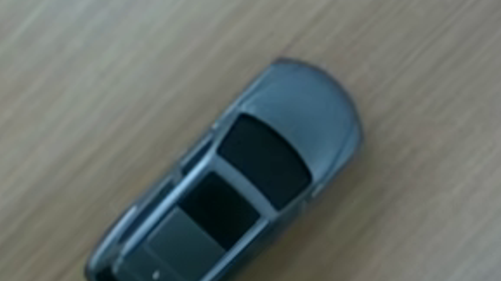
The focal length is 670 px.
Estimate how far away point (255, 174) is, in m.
0.133
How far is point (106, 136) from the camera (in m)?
0.152
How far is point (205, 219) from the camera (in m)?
0.130
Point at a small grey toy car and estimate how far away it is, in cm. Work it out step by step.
Position in the image: (224, 196)
Opposite edges: (184, 156), (270, 240)
Size in pixels = √((270 − 184)² + (240 − 156)²) = 120 px
True size ≈ 2.4 cm
Depth = focal length × true size ÷ size in pixels = 670 × 2.4 ÷ 120 = 13.4 cm
